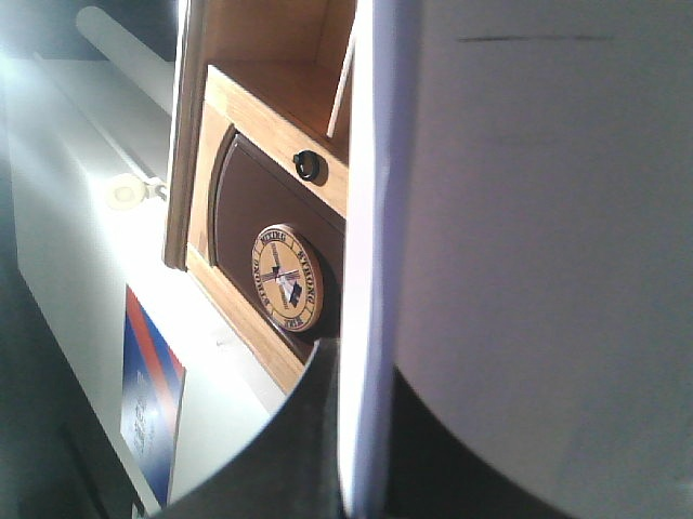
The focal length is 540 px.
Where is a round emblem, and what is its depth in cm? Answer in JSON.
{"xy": [287, 275], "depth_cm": 89.7}
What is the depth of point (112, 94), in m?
2.242
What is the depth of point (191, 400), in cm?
144.9
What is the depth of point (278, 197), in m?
0.909
